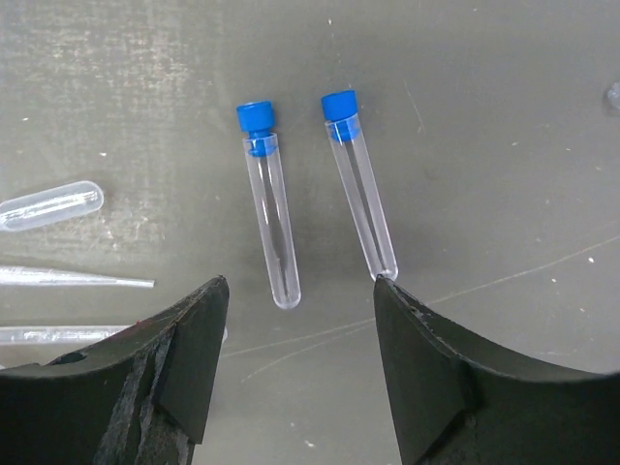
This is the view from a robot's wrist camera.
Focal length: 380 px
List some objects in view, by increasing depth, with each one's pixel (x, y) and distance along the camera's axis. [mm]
- clear tube with blue cap: [261, 145]; 139 mm
- clear tube with blue cap: [345, 135]; 143 mm
- clear plastic pipette: [46, 207]; 146 mm
- clear plastic pipette: [9, 275]; 156 mm
- clear plastic pipette: [66, 334]; 168 mm

